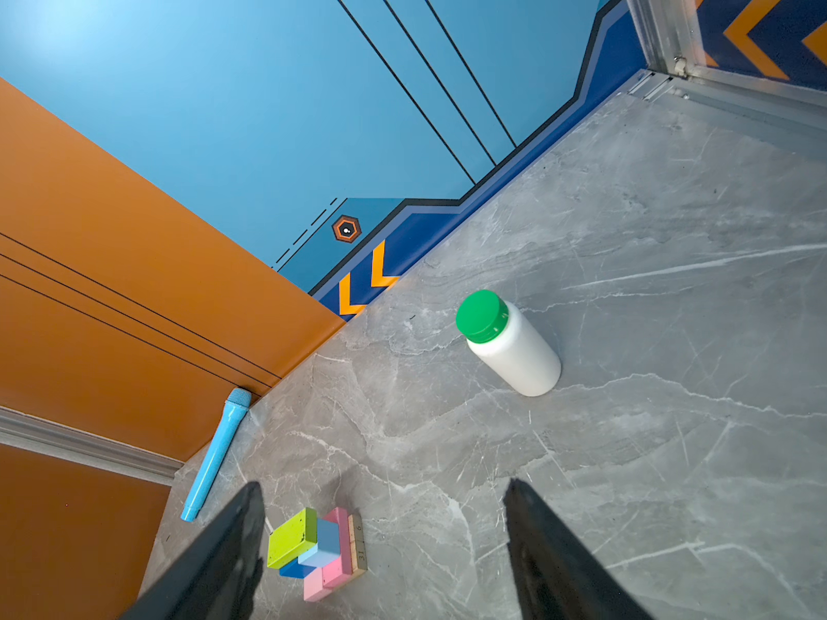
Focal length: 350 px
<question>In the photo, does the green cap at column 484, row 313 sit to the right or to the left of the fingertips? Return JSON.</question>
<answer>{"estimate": "right"}</answer>
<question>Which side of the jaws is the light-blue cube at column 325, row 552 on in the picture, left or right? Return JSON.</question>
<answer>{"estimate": "left"}</answer>
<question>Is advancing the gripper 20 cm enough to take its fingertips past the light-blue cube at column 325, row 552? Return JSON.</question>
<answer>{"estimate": true}</answer>
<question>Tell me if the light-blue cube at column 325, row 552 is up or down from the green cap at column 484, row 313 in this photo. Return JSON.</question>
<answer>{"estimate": "down"}</answer>
